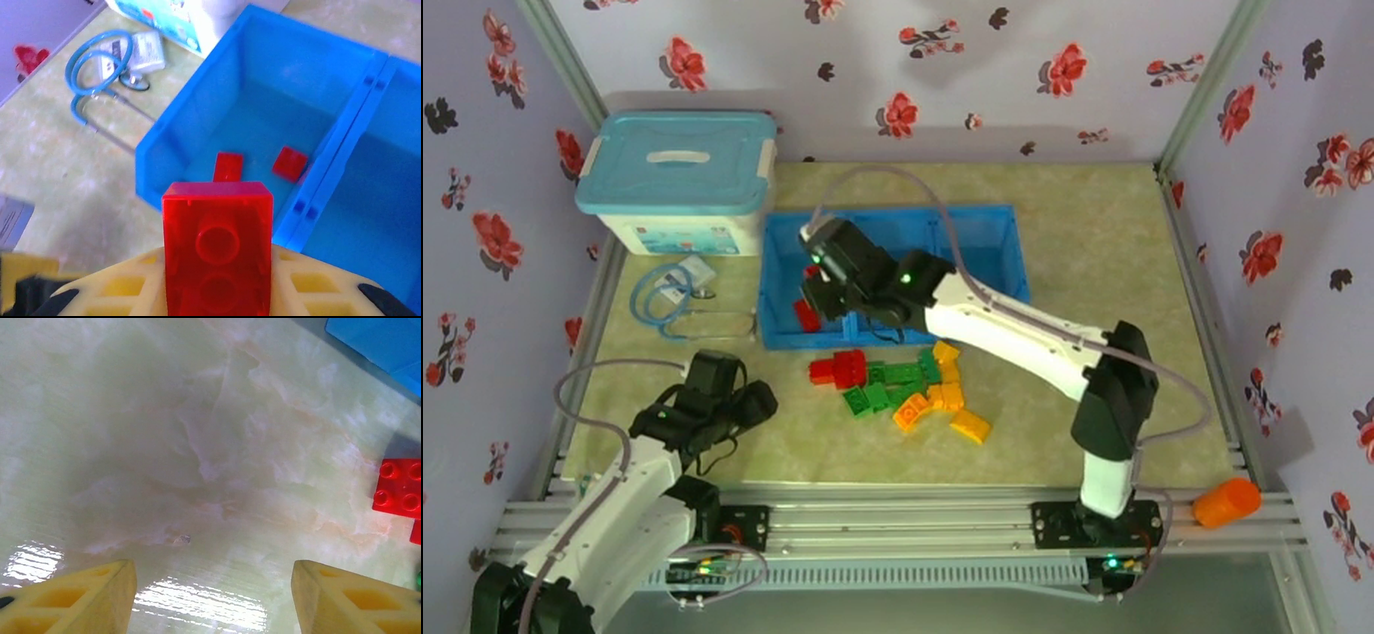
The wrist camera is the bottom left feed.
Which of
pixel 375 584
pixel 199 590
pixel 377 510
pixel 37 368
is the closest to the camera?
pixel 375 584

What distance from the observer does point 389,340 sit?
0.343 ft

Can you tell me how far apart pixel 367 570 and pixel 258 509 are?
85mm

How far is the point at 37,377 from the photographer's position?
9.9cm

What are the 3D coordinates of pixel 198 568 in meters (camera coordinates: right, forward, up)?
(-0.006, 0.122, -0.044)

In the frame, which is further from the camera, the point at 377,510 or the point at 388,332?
the point at 377,510

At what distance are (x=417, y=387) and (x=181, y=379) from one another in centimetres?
11.7

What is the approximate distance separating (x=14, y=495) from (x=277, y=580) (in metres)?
0.126

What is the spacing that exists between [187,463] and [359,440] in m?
0.102

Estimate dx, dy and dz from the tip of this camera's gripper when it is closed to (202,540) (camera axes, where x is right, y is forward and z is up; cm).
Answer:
(-0.5, 2.7, -0.1)

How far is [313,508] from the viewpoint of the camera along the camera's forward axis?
14.1 cm

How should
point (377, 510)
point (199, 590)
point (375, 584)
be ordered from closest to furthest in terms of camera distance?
point (375, 584), point (199, 590), point (377, 510)

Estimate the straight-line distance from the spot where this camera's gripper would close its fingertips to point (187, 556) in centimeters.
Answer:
2.9

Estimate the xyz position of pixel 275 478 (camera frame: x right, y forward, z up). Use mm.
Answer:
(33, 132, -2)

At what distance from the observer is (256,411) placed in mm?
127

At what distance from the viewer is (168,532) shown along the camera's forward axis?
0.384 feet

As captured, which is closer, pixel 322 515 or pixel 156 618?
pixel 156 618

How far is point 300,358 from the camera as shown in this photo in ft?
0.437

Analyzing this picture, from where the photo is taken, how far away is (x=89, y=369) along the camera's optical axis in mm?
104

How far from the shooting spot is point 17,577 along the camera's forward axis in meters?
0.100

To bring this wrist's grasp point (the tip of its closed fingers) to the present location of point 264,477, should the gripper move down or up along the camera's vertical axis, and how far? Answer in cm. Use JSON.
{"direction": "up", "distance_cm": 2.9}

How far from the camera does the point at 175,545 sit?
118 millimetres

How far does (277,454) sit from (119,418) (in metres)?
0.077

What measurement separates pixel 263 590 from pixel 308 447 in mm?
79

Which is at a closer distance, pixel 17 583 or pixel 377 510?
pixel 17 583

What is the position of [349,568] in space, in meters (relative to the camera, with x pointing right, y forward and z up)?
(0.082, 0.151, -0.055)

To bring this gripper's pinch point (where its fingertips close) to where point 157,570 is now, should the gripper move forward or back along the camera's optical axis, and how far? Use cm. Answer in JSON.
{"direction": "forward", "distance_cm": 2.1}
